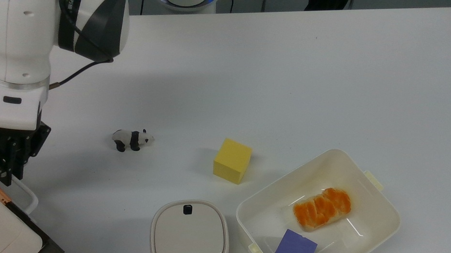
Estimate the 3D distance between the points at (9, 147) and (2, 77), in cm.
14.3
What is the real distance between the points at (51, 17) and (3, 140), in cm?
21.5
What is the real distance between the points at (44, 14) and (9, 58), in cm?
7.2
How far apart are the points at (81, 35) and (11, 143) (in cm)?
19.9
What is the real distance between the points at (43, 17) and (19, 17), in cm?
2.7
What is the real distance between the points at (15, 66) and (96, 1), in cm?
14.3
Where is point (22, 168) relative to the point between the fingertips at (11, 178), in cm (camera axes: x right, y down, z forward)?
2.3, -1.7, -0.9
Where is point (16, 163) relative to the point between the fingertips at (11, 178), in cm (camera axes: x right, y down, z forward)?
1.5, -2.5, -1.3
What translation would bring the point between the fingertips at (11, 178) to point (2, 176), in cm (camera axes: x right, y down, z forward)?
0.1, -0.4, -3.2
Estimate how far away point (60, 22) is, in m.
0.59
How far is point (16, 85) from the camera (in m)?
0.56
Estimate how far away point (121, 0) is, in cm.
60.9
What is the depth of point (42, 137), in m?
0.72
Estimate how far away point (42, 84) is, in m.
0.59
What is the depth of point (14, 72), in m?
0.55
